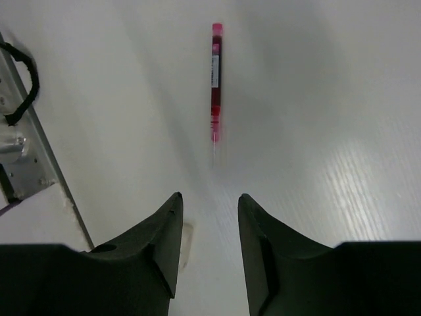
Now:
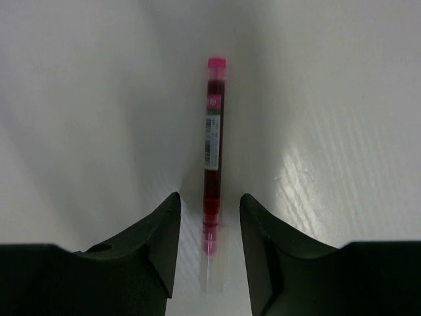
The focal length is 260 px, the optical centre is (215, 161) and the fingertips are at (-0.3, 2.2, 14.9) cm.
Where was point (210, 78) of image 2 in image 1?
[213, 35]
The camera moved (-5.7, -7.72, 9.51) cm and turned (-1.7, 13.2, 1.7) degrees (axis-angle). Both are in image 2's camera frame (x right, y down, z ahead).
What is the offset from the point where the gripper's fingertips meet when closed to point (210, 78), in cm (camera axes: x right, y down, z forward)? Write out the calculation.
Same point in image 1: (213, 35)
Lens distortion: small
With the camera's turn undone = (213, 35) rotated by (1.7, -13.2, -1.7) degrees = (147, 22)
Shift in x = 147 - 210 = -63 px
Pixels from centre = 147 - 215 = -68 px
Depth = (focal length * move right - pixels from centre * move ahead) / shift = (260 * (-5.7) - (-68) * 9.51) / (-63) = (-1482 - (-646.68)) / (-63) = -835.32 / (-63) = 13.3 cm
Right of the camera = (x - centre x) * depth / focal length = (210 - 215) * 13.3 / 260 = -0.3 cm
Down from the camera = (y - centre y) * depth / focal length = (78 - 161) * 13.3 / 260 = -4.2 cm
Offset = (right, down, depth) - fingertips = (-0.3, -4.2, 13.3) - (-0.3, 2.2, 14.9) = (0.0, -6.4, -1.6) cm
If I closed now, would that point be between the fingertips? no
